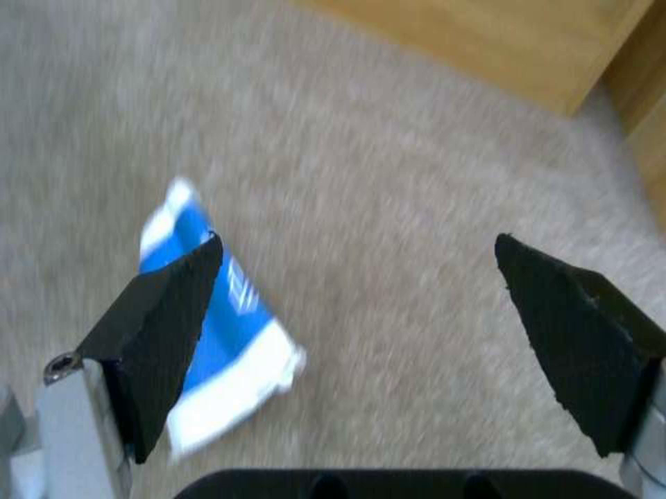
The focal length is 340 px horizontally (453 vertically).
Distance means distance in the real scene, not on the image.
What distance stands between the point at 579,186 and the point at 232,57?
0.433m

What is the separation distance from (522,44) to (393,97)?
0.635ft

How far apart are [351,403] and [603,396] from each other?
6.85 inches

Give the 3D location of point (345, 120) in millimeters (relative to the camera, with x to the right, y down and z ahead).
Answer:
(12, -107, 376)

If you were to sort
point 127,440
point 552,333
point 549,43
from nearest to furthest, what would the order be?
point 127,440, point 552,333, point 549,43

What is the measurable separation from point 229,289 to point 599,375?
0.176 meters

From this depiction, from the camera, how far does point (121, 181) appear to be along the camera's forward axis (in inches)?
11.13

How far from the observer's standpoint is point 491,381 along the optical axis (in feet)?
0.868

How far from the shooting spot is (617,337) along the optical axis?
7.6cm

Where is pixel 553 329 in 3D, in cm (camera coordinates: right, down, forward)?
(6.3, 1.7, 9.5)

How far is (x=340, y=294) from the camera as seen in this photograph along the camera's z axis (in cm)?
27.4

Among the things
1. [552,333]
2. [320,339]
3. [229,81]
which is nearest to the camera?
[552,333]

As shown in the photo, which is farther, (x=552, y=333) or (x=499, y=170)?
(x=499, y=170)

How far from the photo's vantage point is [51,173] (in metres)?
0.272

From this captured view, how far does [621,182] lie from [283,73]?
0.440 m

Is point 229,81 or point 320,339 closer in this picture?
point 320,339

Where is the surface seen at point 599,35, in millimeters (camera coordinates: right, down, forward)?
(335, -202, 422)

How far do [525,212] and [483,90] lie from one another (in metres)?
0.170

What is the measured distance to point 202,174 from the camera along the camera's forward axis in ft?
0.991

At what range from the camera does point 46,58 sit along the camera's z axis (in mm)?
327

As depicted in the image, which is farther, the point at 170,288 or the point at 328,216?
the point at 328,216

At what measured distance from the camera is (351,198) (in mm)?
324

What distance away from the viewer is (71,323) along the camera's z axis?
22.4 centimetres
